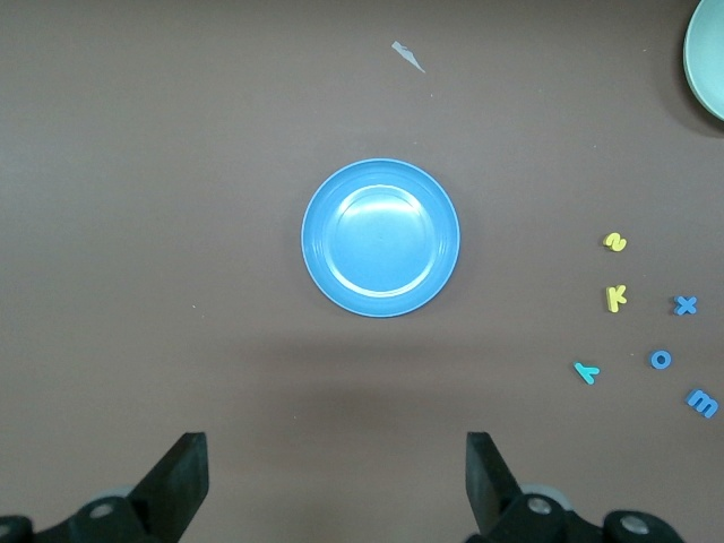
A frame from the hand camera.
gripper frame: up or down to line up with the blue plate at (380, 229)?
up
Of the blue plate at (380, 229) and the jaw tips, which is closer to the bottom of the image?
the jaw tips
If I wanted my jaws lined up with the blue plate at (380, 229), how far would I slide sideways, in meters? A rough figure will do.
right: 0.03
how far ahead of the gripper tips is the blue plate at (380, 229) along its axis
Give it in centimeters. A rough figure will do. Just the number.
41
